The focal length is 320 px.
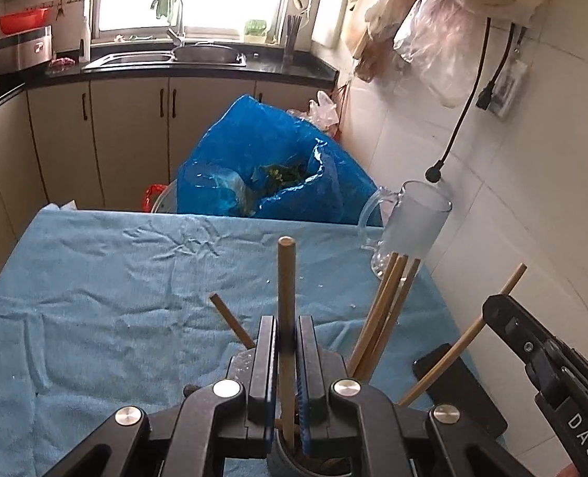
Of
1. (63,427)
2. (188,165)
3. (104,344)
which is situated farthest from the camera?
(188,165)

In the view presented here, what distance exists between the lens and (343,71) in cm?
119.5

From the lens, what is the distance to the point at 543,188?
39.3cm

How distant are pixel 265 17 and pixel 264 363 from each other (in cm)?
197.7

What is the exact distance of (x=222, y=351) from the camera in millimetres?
348

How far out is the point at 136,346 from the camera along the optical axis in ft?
1.063

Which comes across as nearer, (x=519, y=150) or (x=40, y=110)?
(x=519, y=150)

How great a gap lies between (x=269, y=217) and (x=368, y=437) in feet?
1.802

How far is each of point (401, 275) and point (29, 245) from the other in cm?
52.8

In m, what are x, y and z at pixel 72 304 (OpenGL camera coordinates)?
(-0.288, -0.085, -0.338)

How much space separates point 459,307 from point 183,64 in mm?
1324

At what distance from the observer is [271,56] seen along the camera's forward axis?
1.572 meters

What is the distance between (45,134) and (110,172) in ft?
1.336

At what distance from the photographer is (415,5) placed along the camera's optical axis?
468 millimetres

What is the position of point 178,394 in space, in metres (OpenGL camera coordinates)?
(-0.122, -0.165, -0.295)

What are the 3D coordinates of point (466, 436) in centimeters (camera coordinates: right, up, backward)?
(3.9, -4.4, -5.4)

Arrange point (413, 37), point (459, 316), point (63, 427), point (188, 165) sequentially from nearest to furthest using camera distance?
point (63, 427) < point (413, 37) < point (459, 316) < point (188, 165)

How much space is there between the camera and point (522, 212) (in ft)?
1.441

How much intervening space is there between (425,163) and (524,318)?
0.653 m

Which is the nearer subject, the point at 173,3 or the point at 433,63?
the point at 433,63

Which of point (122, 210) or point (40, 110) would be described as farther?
point (122, 210)

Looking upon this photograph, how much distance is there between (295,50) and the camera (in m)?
1.594

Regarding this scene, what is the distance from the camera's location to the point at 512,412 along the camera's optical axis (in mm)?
402
